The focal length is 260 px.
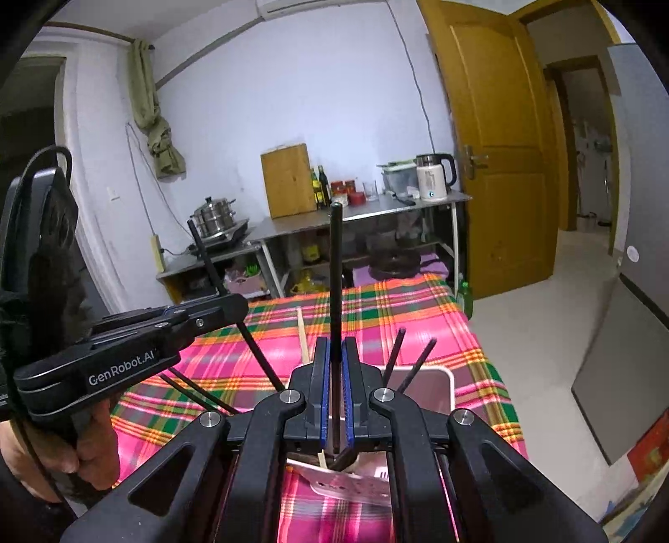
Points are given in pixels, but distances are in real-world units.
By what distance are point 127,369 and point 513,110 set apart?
174.3 centimetres

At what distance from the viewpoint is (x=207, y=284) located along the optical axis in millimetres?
1478

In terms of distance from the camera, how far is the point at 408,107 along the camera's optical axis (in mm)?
1305

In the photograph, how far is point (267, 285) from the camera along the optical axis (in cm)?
136.8

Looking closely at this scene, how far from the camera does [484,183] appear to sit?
1.172 m

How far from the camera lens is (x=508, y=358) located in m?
1.051

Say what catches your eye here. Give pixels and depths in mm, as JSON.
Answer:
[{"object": "white plastic utensil holder", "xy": [443, 382], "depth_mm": 197}]

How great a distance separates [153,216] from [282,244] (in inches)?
34.26

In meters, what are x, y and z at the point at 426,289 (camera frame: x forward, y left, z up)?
(0.555, -0.213, -0.020)

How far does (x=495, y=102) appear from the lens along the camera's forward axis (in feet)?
3.106

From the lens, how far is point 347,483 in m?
0.178

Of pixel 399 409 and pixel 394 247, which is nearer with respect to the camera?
pixel 399 409

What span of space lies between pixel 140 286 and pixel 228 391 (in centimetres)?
120.3

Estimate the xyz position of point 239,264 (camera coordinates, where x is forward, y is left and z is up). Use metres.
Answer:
(1.369, 0.513, 0.088)

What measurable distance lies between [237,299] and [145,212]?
5.146ft

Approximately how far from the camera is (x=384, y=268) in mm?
1407

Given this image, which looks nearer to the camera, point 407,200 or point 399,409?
point 399,409

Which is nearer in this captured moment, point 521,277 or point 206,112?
point 206,112
